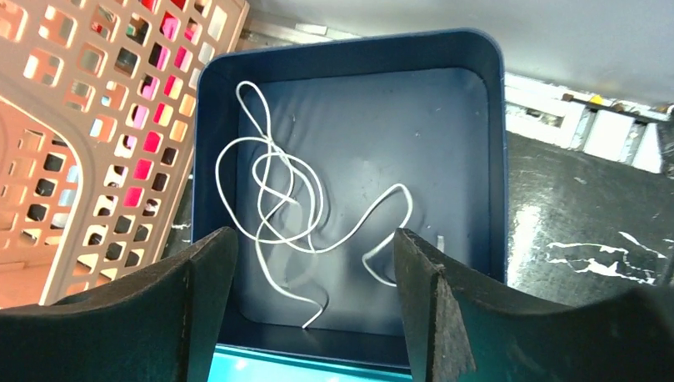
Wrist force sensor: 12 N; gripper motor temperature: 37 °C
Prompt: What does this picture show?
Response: A whitish cord lies loosely looped in a dark blue tray, with two black gripper fingers in the foreground and an orange, hole-patterned basket on the left.

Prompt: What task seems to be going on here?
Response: The gripper seems to be reaching into a container to pick up a cord.

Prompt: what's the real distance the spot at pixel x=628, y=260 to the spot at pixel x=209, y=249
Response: roughly 24.2 centimetres

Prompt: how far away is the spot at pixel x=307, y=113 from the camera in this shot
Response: 27.1 centimetres or so.

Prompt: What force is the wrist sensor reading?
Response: The wrist force sensor reads 12 N.

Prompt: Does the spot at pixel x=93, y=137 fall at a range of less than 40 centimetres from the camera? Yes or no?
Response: yes

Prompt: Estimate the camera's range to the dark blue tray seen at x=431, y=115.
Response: 24.9 centimetres.

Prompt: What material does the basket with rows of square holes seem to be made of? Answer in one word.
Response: Plastic

